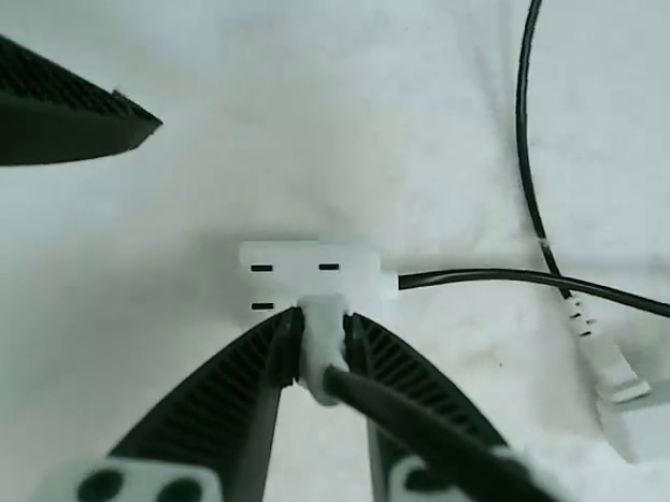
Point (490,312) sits 7.1 inches from the camera.
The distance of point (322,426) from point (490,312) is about 2.9 inches.
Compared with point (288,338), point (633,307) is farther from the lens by 2.7 inches.
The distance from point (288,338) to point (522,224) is 4.4 inches.
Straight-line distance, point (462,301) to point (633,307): 2.8 inches.
